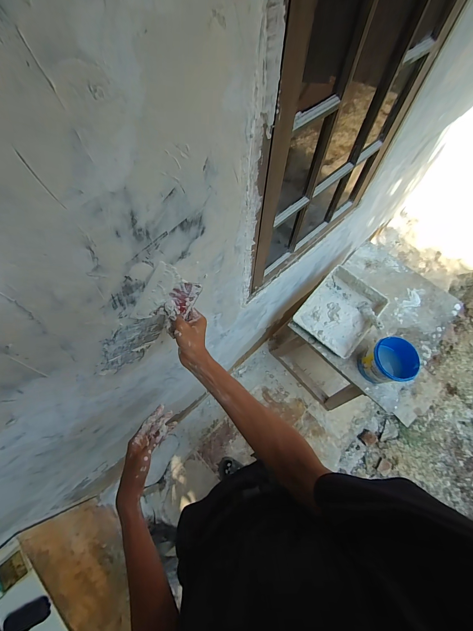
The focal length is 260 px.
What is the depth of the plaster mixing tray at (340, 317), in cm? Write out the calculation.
Endpoints: (364, 283), (319, 343)
Actual size ≈ 33.5 cm
Size in pixels = √((364 - 319)² + (343 - 283)²) = 75 px
Distance = focal length · actual size / size in pixels = 260 · 33.5 / 75 = 116.1 cm
